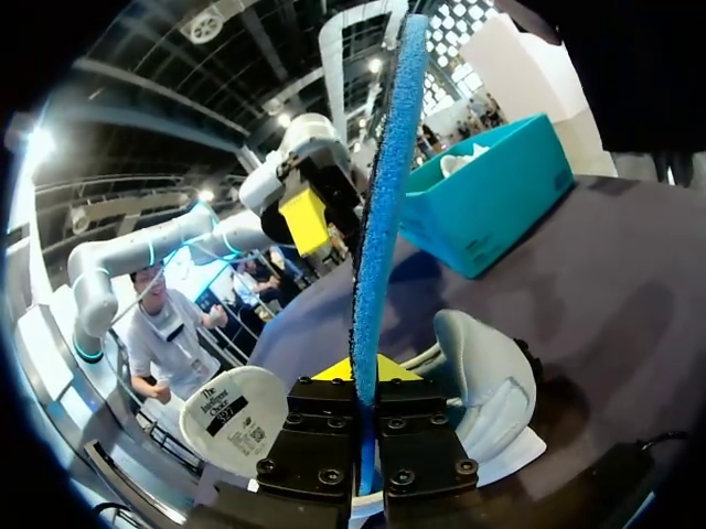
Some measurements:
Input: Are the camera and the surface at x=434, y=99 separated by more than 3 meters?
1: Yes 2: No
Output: 1
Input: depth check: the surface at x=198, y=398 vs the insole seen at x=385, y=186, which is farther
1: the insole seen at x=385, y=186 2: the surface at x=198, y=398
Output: 2
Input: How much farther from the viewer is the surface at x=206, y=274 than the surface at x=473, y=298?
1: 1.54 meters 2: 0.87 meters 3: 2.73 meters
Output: 1
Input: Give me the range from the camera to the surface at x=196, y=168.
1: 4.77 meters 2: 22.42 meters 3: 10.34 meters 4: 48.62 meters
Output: 1
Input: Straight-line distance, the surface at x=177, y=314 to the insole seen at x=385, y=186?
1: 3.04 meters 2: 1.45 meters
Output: 2
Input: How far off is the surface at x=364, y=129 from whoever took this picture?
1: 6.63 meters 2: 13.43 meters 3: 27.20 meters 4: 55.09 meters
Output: 1
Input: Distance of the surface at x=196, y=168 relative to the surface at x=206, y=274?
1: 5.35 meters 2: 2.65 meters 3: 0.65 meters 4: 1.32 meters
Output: 1
